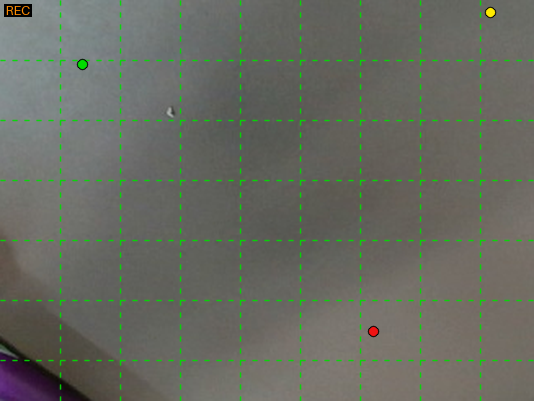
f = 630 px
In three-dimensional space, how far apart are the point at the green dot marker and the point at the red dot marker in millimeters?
Roughly 244 mm in a straight line.

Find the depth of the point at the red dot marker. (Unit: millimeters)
Maybe 425 mm.

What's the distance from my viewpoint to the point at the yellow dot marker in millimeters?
Estimated at 291 mm.

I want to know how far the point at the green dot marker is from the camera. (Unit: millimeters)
It's 348 mm away.

